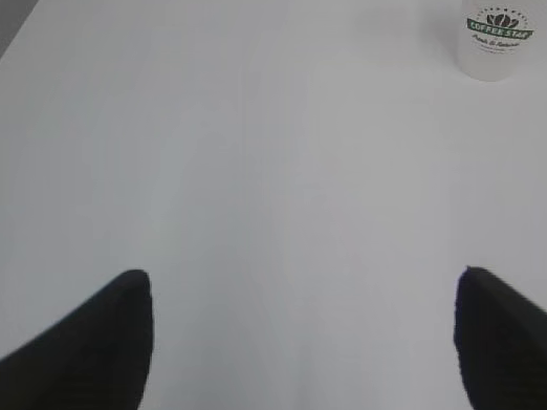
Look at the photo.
Of point (402, 369) and the paper cup at (509, 5), which sits deeper in the scene? Reply in plain English.
Answer: Ranking point (402, 369) and the paper cup at (509, 5) by depth, the farther comes out as the paper cup at (509, 5).
Report the point-to-point distance between point (99, 109) and point (132, 130). Reply in plain English.
Answer: The real-world distance between point (99, 109) and point (132, 130) is approximately 1.9 inches.
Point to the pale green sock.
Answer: I don't see the pale green sock anywhere in the frame.
